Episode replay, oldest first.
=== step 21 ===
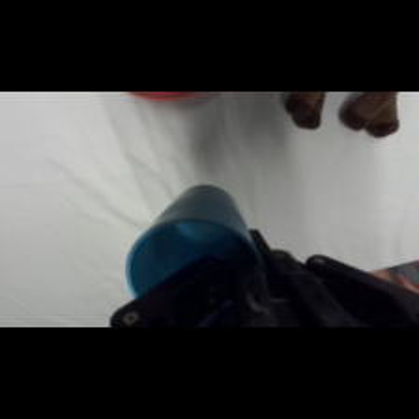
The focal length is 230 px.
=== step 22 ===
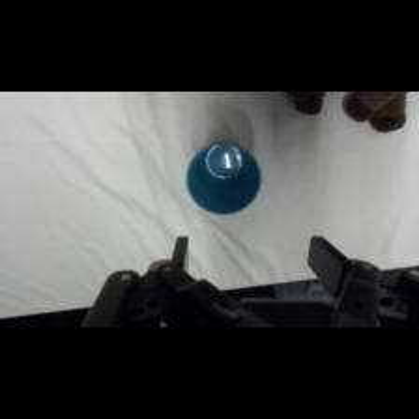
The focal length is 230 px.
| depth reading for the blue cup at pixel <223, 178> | 315 mm |
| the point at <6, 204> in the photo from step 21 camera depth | 358 mm |
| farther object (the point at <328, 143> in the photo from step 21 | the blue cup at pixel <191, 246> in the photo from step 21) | the point at <328, 143> in the photo from step 21 |
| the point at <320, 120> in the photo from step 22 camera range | 280 mm |
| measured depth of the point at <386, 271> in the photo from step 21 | 389 mm |
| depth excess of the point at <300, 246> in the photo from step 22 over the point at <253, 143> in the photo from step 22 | 66 mm |
